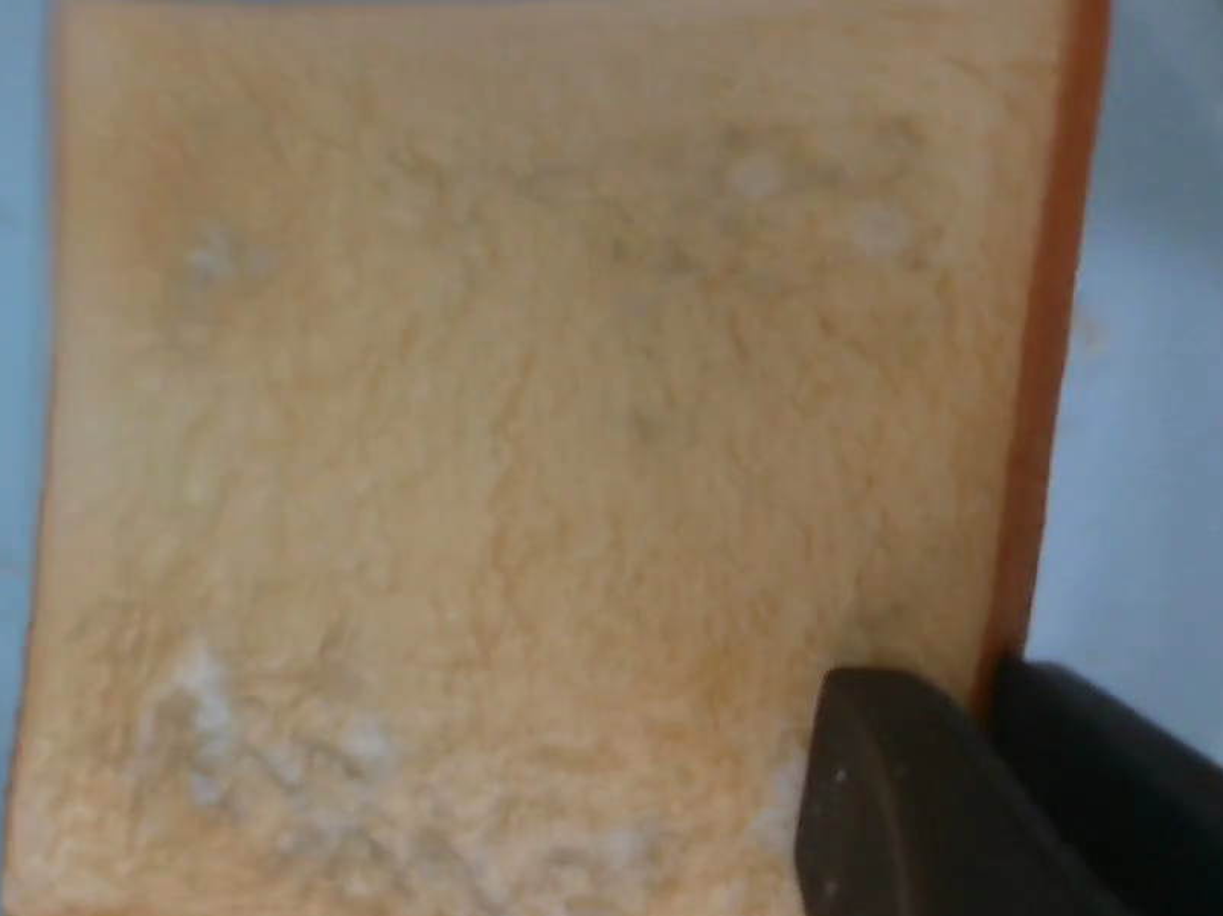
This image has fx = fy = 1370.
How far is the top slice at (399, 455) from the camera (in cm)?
11.8
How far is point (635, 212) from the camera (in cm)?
11.7
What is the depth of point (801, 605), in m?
0.113
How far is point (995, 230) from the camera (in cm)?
10.9
